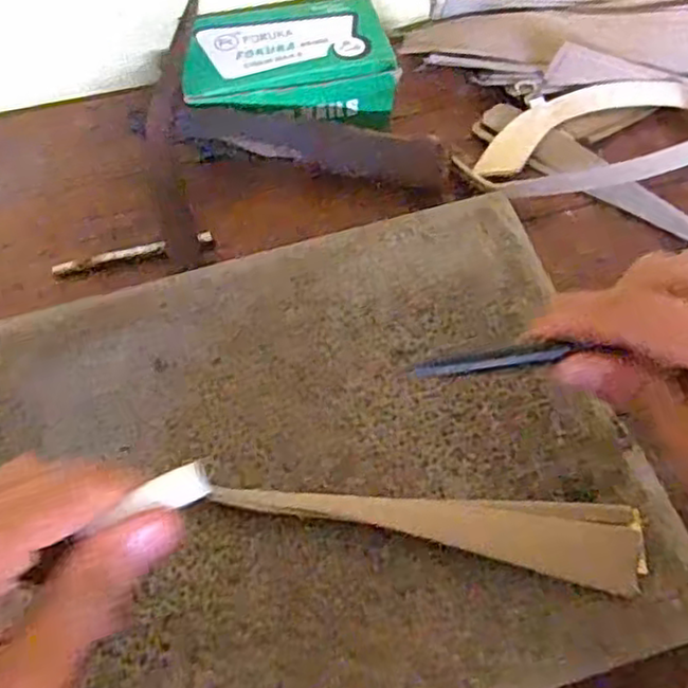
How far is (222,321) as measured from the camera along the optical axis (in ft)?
1.19

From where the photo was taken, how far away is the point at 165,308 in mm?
364

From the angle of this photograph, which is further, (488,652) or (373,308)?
(373,308)

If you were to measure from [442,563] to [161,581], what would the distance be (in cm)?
11.4

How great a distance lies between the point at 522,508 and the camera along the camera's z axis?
1.066 ft

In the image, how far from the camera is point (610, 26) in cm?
43.9

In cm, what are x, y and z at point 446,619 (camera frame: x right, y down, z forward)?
(3.9, 10.5, 31.1)

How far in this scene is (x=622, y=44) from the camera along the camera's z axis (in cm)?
43.9

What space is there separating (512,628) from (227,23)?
1.125 feet

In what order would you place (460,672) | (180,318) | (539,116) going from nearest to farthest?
1. (460,672)
2. (180,318)
3. (539,116)

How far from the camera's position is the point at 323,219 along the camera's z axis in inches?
16.10

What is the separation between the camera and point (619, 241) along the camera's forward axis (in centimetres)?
41.2

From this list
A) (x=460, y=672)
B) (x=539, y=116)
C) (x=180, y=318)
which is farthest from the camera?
(x=539, y=116)

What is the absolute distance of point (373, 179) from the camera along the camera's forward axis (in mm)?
408

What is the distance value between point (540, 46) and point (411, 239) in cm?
16.1

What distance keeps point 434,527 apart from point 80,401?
0.542 feet

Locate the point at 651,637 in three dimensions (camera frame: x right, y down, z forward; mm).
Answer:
(120, 112, 315)

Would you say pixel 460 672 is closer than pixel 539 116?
Yes

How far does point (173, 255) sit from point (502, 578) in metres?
0.22

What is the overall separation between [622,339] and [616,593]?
0.439 ft

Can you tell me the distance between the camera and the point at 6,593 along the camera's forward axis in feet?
0.65

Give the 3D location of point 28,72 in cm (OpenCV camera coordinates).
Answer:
(-33.4, -28.6, 72.9)

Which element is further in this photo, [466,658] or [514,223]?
[514,223]
